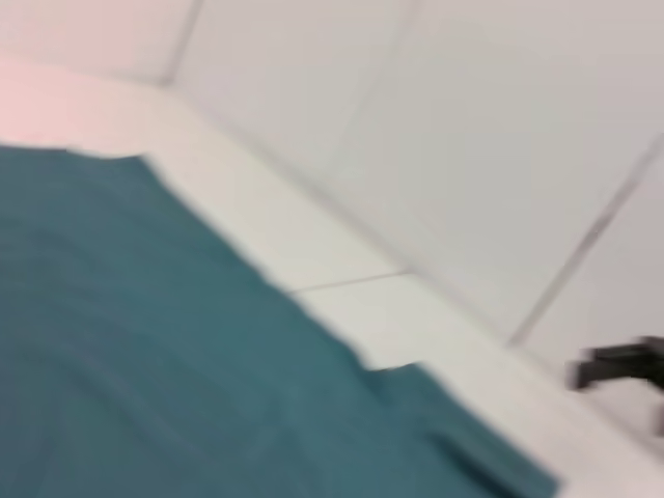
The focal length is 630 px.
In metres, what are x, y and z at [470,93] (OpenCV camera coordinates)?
(0.195, -0.213, 0.851)

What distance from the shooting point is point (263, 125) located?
104.3cm

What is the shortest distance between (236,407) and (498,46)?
0.60 m

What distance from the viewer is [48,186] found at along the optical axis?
25.79 inches

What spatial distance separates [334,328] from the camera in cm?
69.1

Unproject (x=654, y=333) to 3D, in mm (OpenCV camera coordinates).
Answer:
(382, 94, 741)

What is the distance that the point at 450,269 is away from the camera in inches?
34.38

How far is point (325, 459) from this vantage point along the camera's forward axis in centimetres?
47.8

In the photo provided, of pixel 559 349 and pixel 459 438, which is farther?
pixel 559 349

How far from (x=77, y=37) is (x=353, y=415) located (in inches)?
30.40

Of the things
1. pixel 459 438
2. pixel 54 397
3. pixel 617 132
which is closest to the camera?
pixel 54 397

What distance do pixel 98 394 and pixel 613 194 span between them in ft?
2.04

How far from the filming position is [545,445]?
0.69 metres

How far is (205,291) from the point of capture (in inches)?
24.31

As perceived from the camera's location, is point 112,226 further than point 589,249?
No

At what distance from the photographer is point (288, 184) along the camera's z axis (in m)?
1.02

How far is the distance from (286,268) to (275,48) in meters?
0.43

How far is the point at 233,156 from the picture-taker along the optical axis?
42.25 inches

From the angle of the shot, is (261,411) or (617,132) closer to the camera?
(261,411)

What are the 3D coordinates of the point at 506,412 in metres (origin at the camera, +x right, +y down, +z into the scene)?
(0.205, 0.180, 0.717)

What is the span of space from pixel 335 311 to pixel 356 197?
10.66 inches

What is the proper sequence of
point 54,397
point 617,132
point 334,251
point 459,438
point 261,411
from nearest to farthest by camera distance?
point 54,397
point 261,411
point 459,438
point 617,132
point 334,251

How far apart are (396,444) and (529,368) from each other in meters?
0.35
